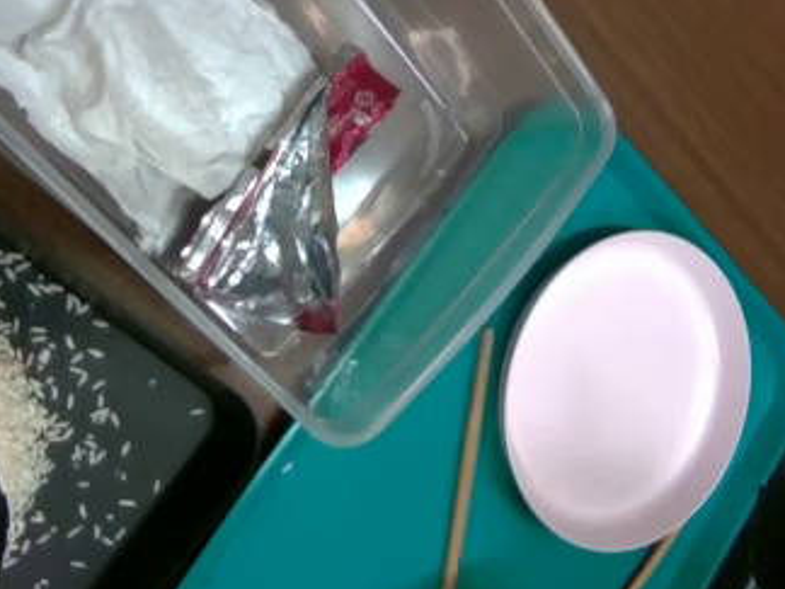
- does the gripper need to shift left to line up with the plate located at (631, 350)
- no
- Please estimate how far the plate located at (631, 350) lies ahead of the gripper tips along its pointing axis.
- The remaining forward travel before the fingers are even with the plate located at (631, 350) is 0.322 m.
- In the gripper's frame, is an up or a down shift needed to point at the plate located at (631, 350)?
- In gripper coordinates, pointing straight at the plate located at (631, 350) requires the gripper to move down.
